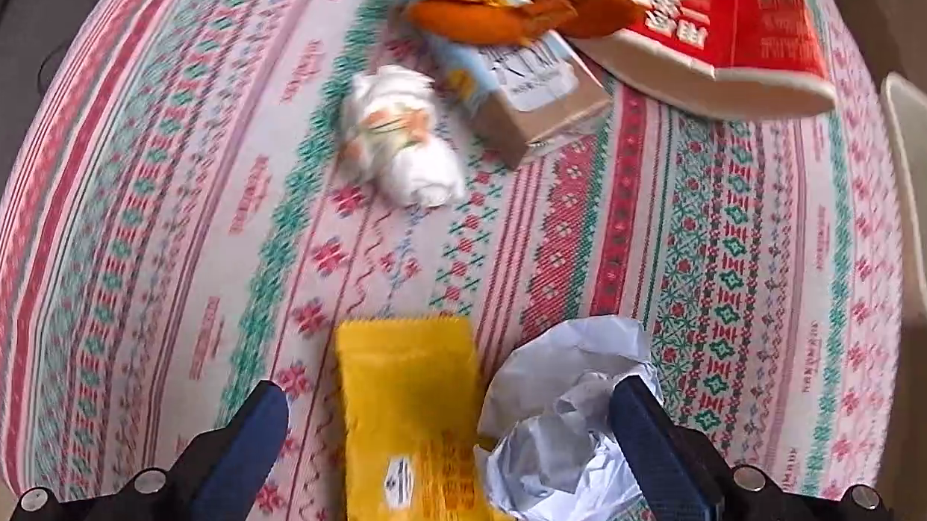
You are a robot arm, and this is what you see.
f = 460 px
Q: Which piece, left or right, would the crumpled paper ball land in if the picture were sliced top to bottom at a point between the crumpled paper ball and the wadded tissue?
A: Right
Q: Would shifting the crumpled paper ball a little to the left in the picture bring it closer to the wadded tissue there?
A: Yes
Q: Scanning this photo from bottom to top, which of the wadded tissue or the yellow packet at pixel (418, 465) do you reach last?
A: The wadded tissue
